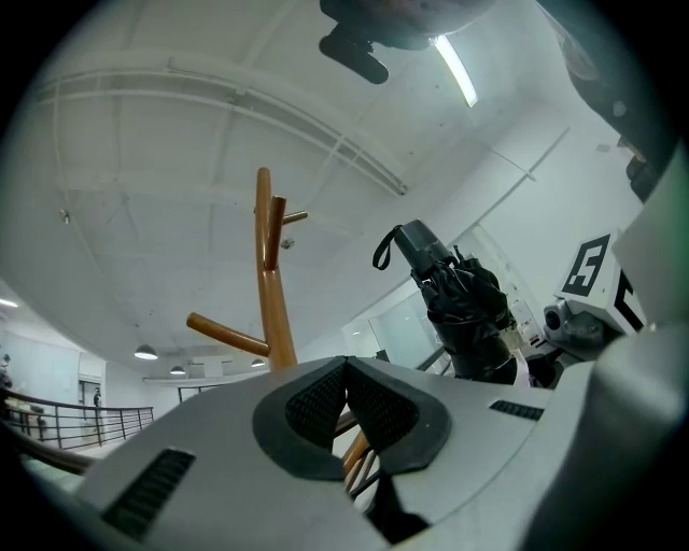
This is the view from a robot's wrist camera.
Q1. Which has the lower depth value, the point at (267, 139) or the point at (422, 228)?
A1. point at (422, 228)

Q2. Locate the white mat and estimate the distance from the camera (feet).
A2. No white mat visible.

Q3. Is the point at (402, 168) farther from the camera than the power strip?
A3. Not in frame.

